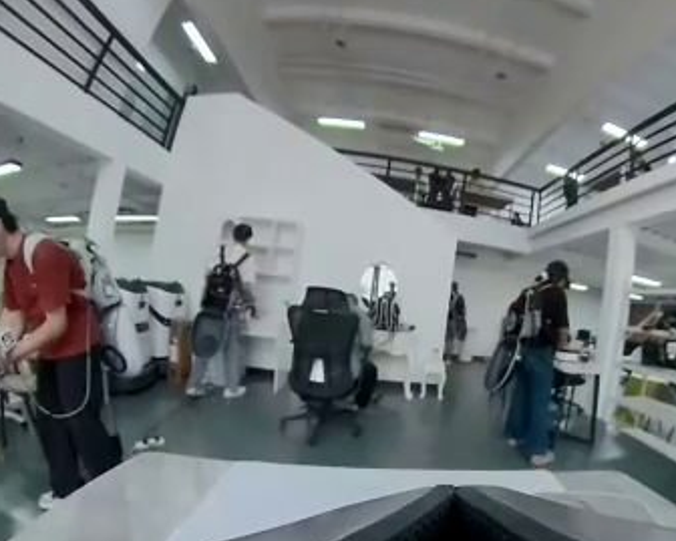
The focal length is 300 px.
### In the actual world, the spot at pixel [399, 244] is how far from the spot at pixel [528, 87]?
Just about 4.8 metres.

### In the actual world, the spot at pixel [405, 397] is how far from the spot at pixel [244, 439]?
Just about 1.8 metres.

### In the actual world, the spot at pixel [431, 65] is how far from the spot at pixel [284, 226]?
Just about 4.6 metres.

### Between the spot at pixel [405, 397] and the spot at pixel [431, 65], how much farther out is the latter?
Around 2.5 metres, I think.

### Tell me whether the spot at pixel [244, 439] is closer to the camera than the spot at pixel [284, 226].
yes

### From the viewpoint of this shot, is the spot at pixel [528, 87] under 10 metres away?
yes

### The spot at pixel [594, 103] or the spot at pixel [399, 244]: which one is farther away from the camera?
The spot at pixel [594, 103] is farther.

